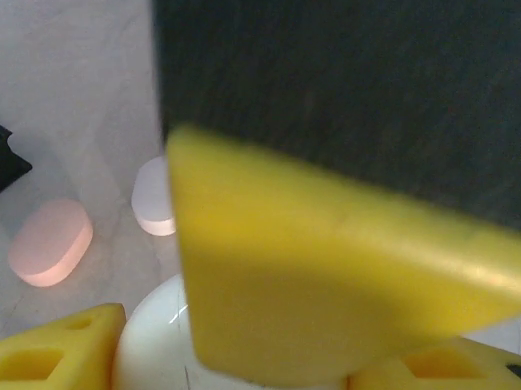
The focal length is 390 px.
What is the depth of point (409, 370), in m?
0.063
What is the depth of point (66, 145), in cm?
34.2
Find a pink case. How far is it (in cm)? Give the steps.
Location: (50, 242)
Edge pixels: (25, 281), (78, 202)
Apparent size = √((78 - 25)² + (281 - 202)²) = 95 px
Actual size ≈ 6.0 cm
Depth = focal length · actual size / apparent size = 390 · 6.0 / 95 = 24.6 cm
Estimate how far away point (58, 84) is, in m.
0.396
